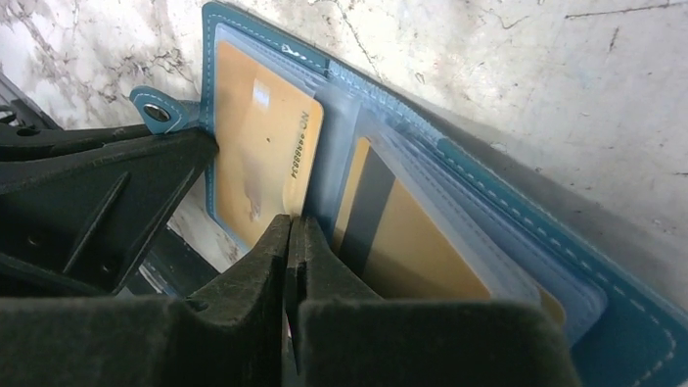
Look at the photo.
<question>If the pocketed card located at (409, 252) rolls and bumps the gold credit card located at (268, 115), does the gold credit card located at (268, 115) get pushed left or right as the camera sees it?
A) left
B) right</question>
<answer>A)</answer>
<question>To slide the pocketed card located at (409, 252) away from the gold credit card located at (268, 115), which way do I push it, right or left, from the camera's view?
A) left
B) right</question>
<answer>B)</answer>
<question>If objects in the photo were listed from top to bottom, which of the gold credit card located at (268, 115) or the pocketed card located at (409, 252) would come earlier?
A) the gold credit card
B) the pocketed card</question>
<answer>A)</answer>
